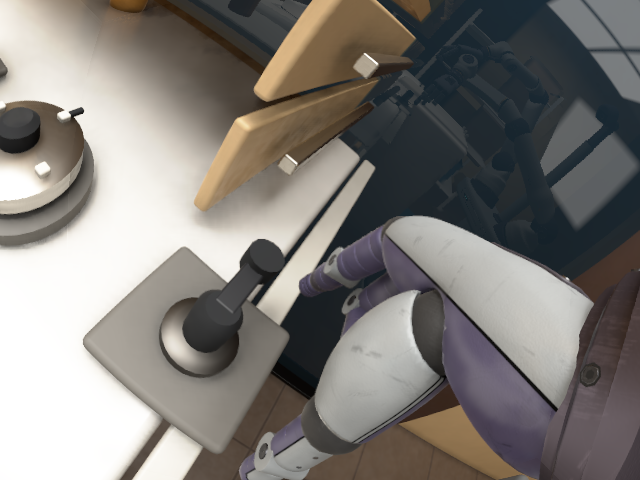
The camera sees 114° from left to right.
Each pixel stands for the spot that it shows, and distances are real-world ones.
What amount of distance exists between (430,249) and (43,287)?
0.736 ft

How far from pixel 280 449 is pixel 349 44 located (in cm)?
25.9

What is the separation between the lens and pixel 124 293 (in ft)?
0.629

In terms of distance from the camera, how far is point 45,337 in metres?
0.140

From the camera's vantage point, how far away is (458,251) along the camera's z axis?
84 mm

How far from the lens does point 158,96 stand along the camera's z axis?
0.329m

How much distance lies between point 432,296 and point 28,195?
0.226m

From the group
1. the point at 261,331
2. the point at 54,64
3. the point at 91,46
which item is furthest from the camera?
the point at 91,46

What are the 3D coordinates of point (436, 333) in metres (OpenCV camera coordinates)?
(0.029, 0.023, 0.074)

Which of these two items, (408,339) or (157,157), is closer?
(408,339)

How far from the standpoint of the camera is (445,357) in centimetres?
6.8

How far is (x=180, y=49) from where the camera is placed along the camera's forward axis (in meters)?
0.426

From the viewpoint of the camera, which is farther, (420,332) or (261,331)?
(261,331)

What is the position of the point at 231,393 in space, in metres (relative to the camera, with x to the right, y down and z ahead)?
(-0.056, 0.097, 0.184)

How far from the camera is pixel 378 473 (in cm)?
111.0

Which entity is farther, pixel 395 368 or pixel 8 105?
pixel 8 105

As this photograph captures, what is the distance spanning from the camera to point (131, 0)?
1.283 feet

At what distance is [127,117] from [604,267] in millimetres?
1059

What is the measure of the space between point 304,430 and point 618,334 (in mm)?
95

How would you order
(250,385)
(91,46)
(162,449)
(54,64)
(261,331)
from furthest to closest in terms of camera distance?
(91,46), (54,64), (261,331), (250,385), (162,449)

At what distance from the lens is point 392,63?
0.263 metres

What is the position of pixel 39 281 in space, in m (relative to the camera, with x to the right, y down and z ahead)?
(-0.184, 0.027, 0.154)

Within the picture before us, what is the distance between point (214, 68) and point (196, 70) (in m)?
0.043
